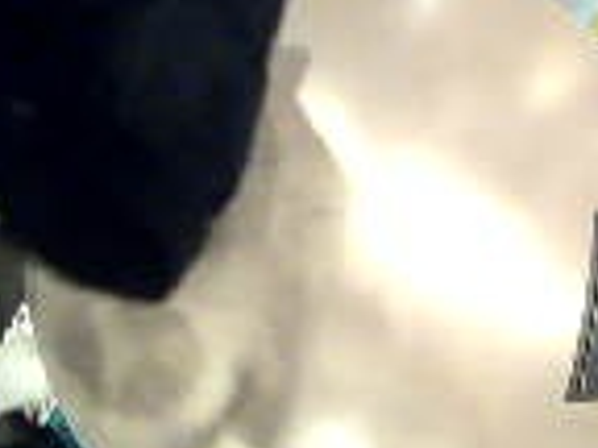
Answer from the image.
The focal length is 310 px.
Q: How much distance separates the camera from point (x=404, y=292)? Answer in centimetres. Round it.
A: Approximately 28 centimetres.
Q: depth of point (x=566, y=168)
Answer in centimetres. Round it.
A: Approximately 26 centimetres.
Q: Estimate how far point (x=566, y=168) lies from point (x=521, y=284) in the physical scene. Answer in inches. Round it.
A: Approximately 6 inches.
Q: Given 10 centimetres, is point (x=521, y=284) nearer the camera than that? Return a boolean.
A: False
